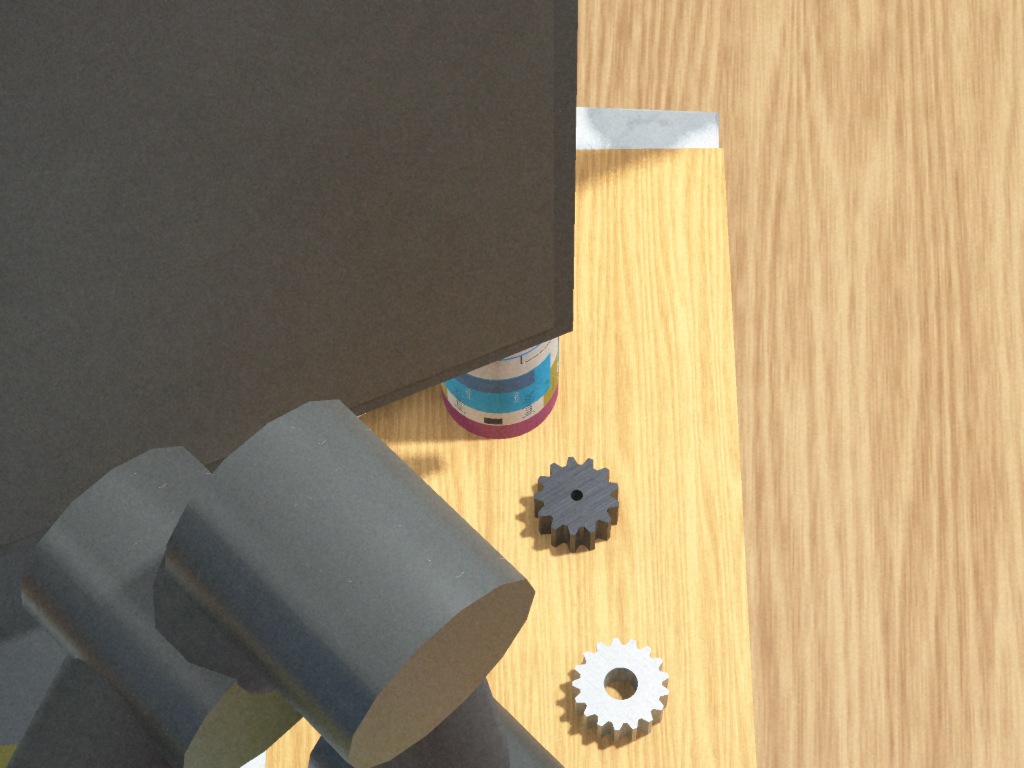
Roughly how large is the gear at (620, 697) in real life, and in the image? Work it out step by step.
True span ≈ 4.2 cm
Endpoints: (620, 642), (620, 738)
Span in the image = 738 - 642 = 96 px
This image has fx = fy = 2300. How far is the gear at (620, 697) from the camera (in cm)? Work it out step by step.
Distance = focal length × true span / span in the image = 2300 × 4.2 / 96 = 100.6 cm
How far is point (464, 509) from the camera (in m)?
1.06
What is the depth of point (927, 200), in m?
1.83
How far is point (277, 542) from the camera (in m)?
0.58
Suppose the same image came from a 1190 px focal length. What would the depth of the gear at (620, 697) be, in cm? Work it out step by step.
Distance = focal length × true span / span in the image = 1190 × 4.2 / 96 = 52.1 cm
